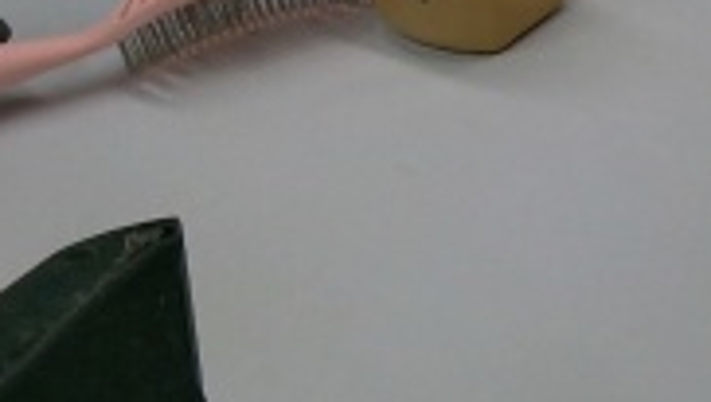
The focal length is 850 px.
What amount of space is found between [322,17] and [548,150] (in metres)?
0.165

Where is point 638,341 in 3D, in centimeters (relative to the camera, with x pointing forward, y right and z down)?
(19.8, 6.9, 3.4)

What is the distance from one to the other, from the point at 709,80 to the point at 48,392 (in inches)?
10.00

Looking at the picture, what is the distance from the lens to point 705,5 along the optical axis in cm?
31.3

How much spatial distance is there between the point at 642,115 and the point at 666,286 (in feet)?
0.265

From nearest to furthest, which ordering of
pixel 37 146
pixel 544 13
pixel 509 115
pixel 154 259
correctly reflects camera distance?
1. pixel 154 259
2. pixel 509 115
3. pixel 544 13
4. pixel 37 146

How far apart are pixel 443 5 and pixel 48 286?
0.259m

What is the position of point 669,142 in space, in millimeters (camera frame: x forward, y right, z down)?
(254, 98, -18)

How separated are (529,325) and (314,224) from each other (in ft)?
0.286

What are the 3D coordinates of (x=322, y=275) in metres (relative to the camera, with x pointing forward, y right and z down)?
(0.255, -0.008, 0.022)

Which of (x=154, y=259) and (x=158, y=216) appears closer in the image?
(x=154, y=259)

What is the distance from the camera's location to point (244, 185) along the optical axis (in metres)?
0.306

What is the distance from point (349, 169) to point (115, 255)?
0.695ft

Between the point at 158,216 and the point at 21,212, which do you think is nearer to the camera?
the point at 158,216

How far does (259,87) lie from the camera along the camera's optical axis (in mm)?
361

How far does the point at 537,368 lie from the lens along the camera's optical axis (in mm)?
202

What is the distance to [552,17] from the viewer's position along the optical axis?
34.0 cm

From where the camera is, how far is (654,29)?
310mm

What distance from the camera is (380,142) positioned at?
302 mm

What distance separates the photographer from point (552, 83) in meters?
0.299

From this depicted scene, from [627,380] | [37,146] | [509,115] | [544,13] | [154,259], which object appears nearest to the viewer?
[154,259]

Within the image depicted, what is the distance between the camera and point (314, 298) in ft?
0.813

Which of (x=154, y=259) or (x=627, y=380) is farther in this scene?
(x=627, y=380)
